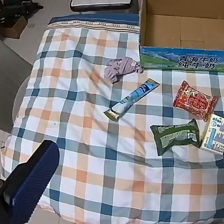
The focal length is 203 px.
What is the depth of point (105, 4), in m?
1.267
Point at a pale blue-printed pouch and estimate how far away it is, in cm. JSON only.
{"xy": [217, 133], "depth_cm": 47.7}
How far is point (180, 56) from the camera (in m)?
0.542
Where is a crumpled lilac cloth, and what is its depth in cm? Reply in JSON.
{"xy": [120, 68], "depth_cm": 60.6}
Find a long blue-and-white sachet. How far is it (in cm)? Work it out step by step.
Location: (133, 99)
Edges: (108, 117), (156, 82)
Apparent span = √((156 - 108)² + (117 - 82)²) = 59 px
Actual span ≈ 17.4 cm
Depth = focal length × actual span / apparent span = 203 × 17.4 / 59 = 59.9 cm
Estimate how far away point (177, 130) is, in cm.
48.5
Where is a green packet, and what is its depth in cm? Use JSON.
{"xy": [176, 134], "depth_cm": 48.0}
